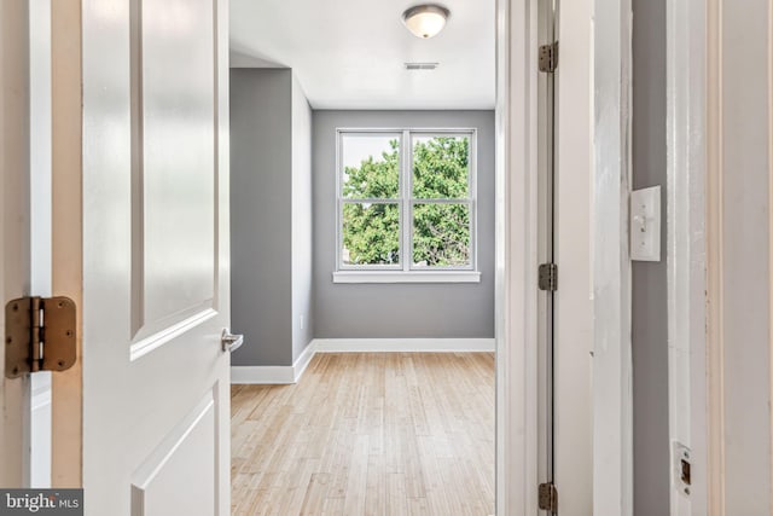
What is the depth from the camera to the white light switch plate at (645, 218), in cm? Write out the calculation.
Opposite edges: (646, 187), (645, 261)
Actual span parallel to the image plane ≈ 10.8 cm
Span in pixels = √((646 - 645)² + (261 - 187)²) = 74 px
Focal length ≈ 470 px
Distance = focal length · actual span / span in pixels = 470 · 10.8 / 74 = 68.6 cm
